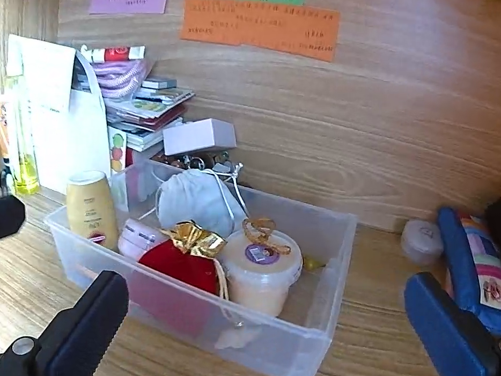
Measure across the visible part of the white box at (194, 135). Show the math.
Physical size ≈ 9.0 cm
Endpoints: (164, 139), (234, 132)
Size in pixels = √((234 - 164)² + (139 - 132)²) = 70 px
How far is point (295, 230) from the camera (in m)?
0.341
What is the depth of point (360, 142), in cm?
40.3
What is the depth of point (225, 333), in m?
0.217
